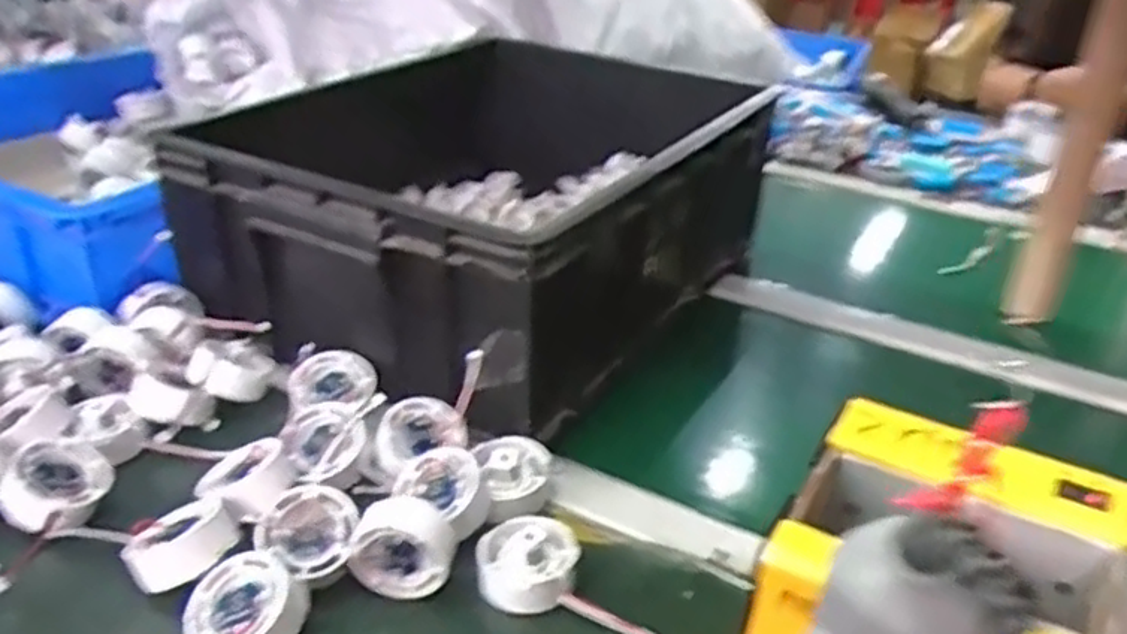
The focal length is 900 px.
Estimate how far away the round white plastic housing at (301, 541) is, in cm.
52.3
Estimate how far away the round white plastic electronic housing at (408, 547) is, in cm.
52.1
